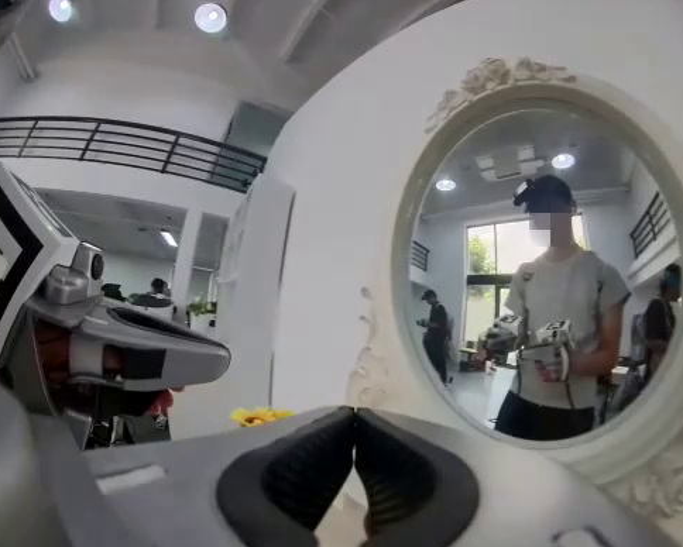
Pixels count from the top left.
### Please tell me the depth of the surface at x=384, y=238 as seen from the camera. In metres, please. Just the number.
0.427

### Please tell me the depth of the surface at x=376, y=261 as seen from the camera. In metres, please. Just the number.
0.434

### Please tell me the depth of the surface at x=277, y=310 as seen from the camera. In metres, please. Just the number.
1.201

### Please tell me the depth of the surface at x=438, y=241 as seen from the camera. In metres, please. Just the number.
0.372

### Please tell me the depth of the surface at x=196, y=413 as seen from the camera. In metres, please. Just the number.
0.899

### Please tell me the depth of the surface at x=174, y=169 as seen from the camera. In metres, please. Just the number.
2.719

